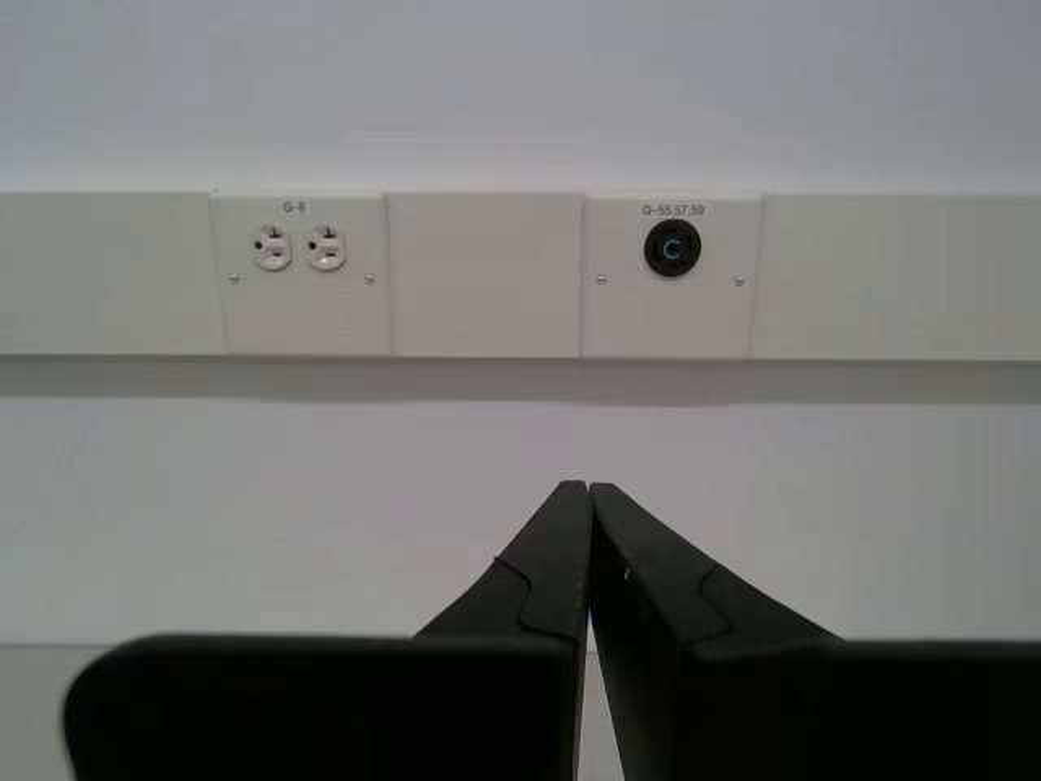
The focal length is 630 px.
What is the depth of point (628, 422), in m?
0.541
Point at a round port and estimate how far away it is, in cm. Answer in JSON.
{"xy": [670, 248], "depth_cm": 45.8}
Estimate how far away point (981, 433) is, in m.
0.548
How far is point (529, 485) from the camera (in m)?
0.558
